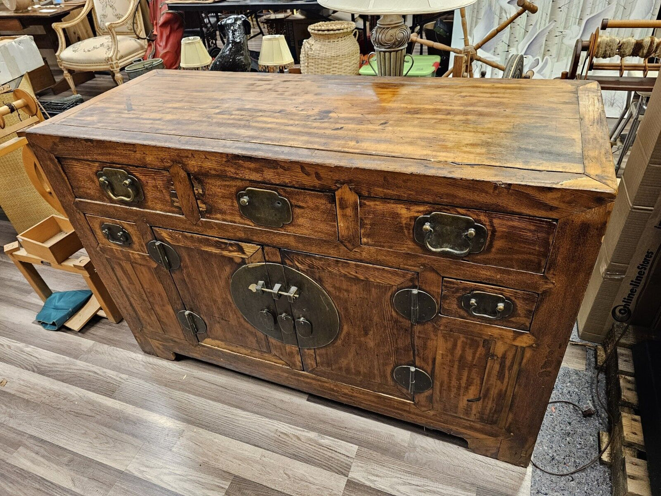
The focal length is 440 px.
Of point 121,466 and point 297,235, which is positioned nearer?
point 297,235

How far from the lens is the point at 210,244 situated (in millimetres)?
1222

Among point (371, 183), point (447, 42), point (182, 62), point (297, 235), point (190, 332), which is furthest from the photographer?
point (447, 42)

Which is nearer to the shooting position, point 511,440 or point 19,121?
point 511,440

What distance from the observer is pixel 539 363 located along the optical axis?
105cm

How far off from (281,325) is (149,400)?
2.15 ft

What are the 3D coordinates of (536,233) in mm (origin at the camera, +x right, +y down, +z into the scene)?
(397, -29, 854)

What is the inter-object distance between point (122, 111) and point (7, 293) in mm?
1447

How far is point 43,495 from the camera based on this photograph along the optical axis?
1.35m

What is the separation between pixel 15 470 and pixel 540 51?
3891 mm

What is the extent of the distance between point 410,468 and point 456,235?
81 cm

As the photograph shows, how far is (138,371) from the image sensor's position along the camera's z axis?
5.61 feet

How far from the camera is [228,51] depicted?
175 centimetres

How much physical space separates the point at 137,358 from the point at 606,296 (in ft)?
5.74

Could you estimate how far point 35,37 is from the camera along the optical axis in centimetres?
488

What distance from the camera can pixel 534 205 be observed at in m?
0.82

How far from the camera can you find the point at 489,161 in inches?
34.2

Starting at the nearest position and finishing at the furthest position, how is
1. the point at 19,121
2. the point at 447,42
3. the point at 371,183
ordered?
the point at 371,183 → the point at 19,121 → the point at 447,42

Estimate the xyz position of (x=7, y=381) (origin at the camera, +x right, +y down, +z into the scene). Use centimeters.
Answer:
(-125, 51, 171)

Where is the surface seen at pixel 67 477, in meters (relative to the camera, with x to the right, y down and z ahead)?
(-0.82, 0.72, 1.39)

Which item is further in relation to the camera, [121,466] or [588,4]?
[588,4]

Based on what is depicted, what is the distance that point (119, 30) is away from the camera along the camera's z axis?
459 centimetres

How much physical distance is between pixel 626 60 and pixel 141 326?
12.1 feet
